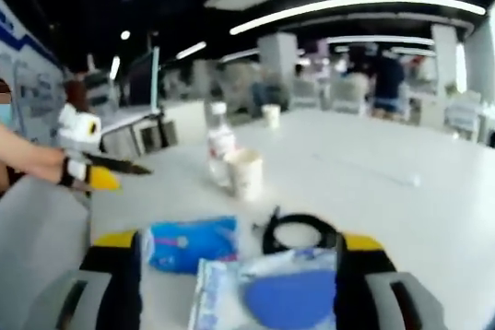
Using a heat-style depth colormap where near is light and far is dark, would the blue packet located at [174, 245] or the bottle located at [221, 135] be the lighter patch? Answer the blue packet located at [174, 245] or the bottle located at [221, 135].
The blue packet.

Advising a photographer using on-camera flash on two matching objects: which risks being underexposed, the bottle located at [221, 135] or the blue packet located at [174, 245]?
The bottle.

